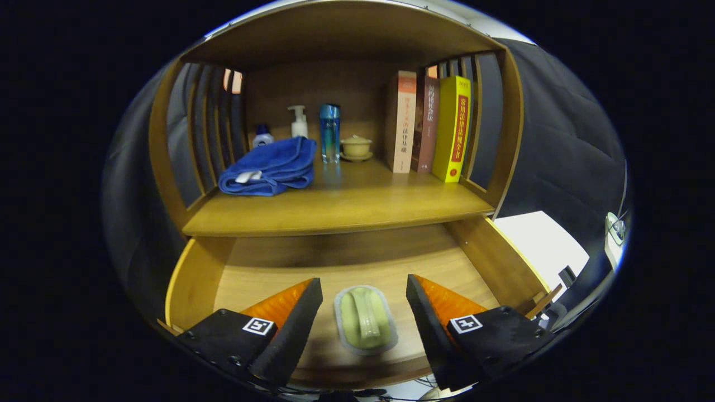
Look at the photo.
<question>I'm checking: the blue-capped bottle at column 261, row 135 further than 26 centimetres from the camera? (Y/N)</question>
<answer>Y.</answer>
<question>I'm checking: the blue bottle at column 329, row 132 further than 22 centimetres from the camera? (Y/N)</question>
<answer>Y.</answer>
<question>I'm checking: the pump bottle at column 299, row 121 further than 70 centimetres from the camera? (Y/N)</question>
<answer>N.</answer>
